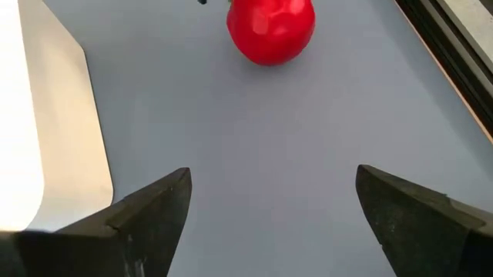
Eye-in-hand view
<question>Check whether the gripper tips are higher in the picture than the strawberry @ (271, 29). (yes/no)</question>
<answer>No.</answer>
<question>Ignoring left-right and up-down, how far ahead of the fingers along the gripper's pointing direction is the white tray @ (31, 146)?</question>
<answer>Approx. 2.2 centimetres.</answer>
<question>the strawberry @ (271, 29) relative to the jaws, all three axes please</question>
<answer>0.7 centimetres to the right, 6.6 centimetres up and 10.0 centimetres forward.</answer>
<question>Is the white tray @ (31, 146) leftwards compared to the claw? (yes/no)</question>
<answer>Yes.</answer>
